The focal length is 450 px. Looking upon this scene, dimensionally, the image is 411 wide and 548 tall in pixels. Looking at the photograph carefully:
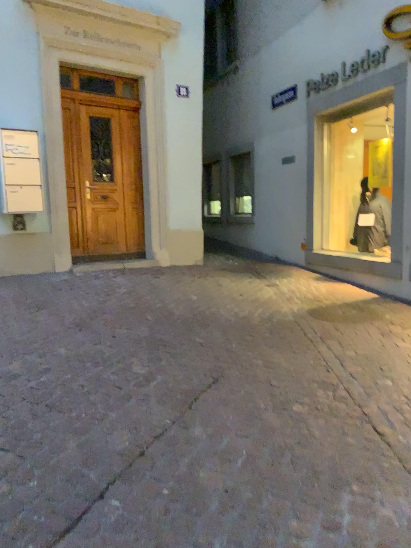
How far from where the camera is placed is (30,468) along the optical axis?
1.93 meters

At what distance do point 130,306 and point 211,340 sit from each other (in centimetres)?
105

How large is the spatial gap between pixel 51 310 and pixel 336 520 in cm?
298

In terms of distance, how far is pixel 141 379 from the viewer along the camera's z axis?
284 centimetres

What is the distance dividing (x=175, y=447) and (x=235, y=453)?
0.28 metres

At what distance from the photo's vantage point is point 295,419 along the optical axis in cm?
247

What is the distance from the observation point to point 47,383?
2.69 metres

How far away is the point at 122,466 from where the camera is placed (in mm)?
1976

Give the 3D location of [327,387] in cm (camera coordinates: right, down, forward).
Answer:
(78, 76, 289)

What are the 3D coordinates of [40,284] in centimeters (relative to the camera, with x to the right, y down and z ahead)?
(-176, 18, 487)

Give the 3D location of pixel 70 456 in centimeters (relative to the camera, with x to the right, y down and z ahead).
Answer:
(-60, 84, 203)

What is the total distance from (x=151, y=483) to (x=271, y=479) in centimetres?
51

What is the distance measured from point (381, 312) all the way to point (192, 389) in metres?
2.52

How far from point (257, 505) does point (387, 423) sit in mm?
1047

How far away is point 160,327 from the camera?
380cm

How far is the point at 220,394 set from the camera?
272 centimetres

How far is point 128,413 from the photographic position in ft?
7.97

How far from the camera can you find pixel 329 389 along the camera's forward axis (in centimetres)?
286
